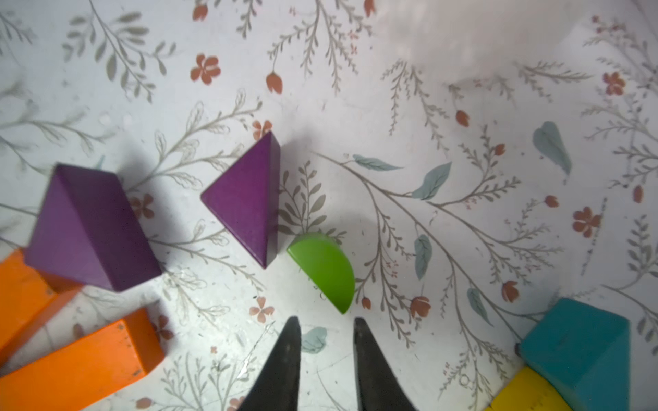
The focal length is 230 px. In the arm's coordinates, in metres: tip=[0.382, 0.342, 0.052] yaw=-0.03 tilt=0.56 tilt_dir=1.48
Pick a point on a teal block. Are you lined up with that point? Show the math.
Teal block: at (576, 348)
Going straight down, the gripper lands at: (325, 305)
Offset right in the image ≈ 0.122 m
Offset up in the image ≈ -0.013 m
Image right, in the arm's axes = (cos(yaw), sin(yaw)) = (cos(-0.03), sin(-0.03)) = (1.000, -0.030)
Image up, in the arm's axes = (-sin(yaw), cos(yaw)) = (0.030, 1.000)
Move = offset right × image right + offset up × image up = 0.122 × (1.000, -0.030) + (-0.013) × (0.030, 1.000) = (0.122, -0.017) m
Goal = tip + move = (0.382, 0.342) + (0.122, -0.017) = (0.504, 0.325) m
Distance to move = √(0.122² + (-0.017)²) = 0.123 m
Lined up (within 0.02 m)? 0.123 ≥ 0.02, so no
